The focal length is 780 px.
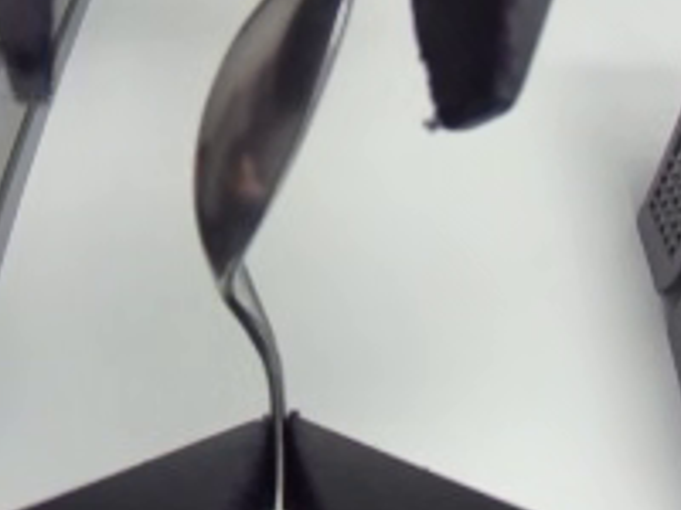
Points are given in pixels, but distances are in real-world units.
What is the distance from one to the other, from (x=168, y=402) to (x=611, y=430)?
16.9 cm

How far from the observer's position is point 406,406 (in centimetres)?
28.6

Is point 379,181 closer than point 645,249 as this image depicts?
No

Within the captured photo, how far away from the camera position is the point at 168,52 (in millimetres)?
418

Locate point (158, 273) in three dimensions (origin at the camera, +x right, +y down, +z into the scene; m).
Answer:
(-0.077, 0.008, 0.321)

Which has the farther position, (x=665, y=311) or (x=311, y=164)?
(x=311, y=164)

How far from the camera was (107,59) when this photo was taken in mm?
413

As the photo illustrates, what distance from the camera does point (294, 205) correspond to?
13.69 inches

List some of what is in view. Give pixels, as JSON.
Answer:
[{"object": "metal spoon", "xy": [263, 120]}]

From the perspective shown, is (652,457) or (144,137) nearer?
(652,457)

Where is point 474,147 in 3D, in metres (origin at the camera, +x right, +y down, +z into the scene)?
(0.066, -0.052, 0.375)

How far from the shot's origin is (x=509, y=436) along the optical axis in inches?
10.99

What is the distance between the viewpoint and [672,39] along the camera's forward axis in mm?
447

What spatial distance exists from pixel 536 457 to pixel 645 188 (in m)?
0.16

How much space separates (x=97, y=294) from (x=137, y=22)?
20.0cm

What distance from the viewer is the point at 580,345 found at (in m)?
0.30

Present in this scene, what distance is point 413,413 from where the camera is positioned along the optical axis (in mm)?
285

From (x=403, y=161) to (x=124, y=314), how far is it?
0.15 metres
